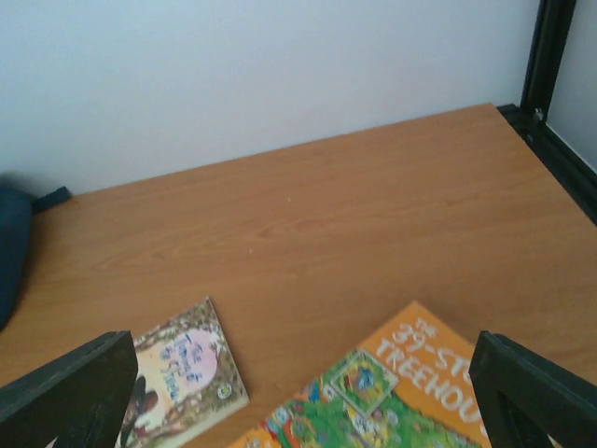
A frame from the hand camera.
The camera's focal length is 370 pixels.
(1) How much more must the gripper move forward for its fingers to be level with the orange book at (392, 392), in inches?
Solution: 4.7 inches.
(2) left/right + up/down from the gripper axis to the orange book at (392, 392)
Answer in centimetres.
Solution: 6.6 centimetres right / 15.9 centimetres down.
